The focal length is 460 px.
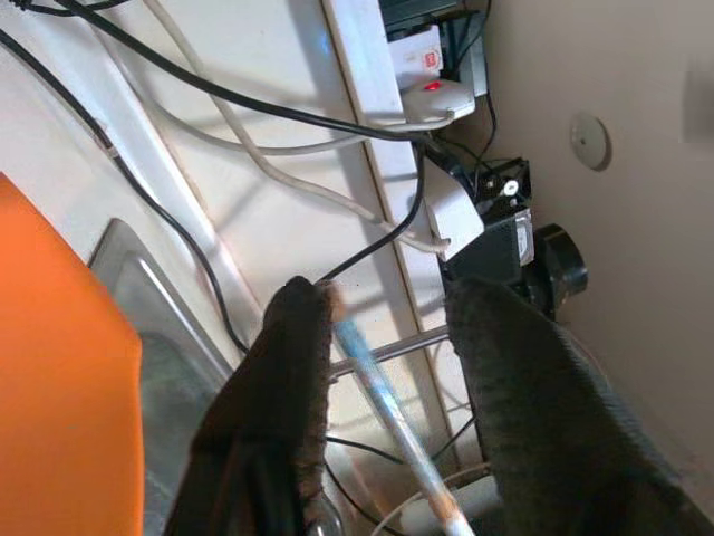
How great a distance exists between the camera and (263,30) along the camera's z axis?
0.355 m

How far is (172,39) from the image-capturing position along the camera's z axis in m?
0.339

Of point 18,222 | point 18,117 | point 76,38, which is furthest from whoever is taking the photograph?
point 76,38

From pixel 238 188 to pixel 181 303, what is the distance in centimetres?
12.4

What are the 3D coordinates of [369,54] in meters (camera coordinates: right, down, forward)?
(0.007, -0.172, 0.363)

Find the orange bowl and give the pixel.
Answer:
(56, 380)

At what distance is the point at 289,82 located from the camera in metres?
0.381

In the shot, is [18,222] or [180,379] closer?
[18,222]

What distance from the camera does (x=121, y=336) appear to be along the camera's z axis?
0.167 m

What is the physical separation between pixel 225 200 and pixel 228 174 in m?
0.027

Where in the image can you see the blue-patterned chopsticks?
(386, 401)

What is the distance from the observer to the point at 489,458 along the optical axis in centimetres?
7.5

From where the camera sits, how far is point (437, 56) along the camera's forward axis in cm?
42.0

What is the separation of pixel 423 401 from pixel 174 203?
0.433 metres

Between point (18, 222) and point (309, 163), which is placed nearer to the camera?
point (18, 222)

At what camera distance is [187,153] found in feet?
1.304

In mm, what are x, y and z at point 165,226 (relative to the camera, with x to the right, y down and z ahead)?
(-168, -36, 390)

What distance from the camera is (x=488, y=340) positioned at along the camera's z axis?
8.1cm

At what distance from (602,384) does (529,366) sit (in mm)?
10
